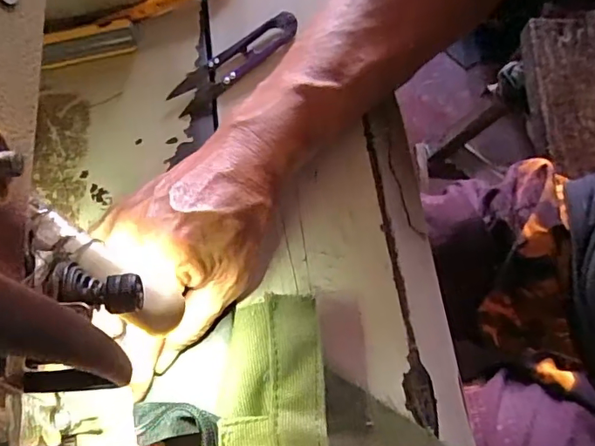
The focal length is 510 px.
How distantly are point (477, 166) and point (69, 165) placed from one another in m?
0.855

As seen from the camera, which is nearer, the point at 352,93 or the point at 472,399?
the point at 352,93

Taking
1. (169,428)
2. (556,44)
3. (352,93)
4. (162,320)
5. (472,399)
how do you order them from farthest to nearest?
1. (556,44)
2. (472,399)
3. (352,93)
4. (169,428)
5. (162,320)

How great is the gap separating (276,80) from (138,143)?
97 millimetres

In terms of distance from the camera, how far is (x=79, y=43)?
0.323 m

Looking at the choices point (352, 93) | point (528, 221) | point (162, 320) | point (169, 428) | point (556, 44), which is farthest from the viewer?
point (556, 44)

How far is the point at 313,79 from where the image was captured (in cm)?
28.0

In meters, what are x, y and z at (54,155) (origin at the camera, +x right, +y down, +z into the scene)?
(-0.155, -0.043, 0.308)

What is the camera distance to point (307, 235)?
0.984 ft

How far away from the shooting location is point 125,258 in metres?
0.228

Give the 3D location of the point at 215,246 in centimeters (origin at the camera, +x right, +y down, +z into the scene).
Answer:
(-3.9, 1.1, 23.7)

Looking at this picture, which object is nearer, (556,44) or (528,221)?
(528,221)

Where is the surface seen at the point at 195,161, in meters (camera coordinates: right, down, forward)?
(-0.054, -0.032, 0.264)

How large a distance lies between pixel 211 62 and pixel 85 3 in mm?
93

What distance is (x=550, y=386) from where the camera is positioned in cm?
42.2

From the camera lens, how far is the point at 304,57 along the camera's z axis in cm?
29.0

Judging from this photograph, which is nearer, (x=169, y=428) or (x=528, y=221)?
(x=169, y=428)

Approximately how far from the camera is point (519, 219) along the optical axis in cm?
46.8

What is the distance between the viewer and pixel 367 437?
0.258m

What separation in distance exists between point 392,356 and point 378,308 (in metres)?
0.027

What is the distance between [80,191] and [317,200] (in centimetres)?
14.5

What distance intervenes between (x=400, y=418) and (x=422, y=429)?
12 millimetres

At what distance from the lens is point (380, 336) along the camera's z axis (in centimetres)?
28.3
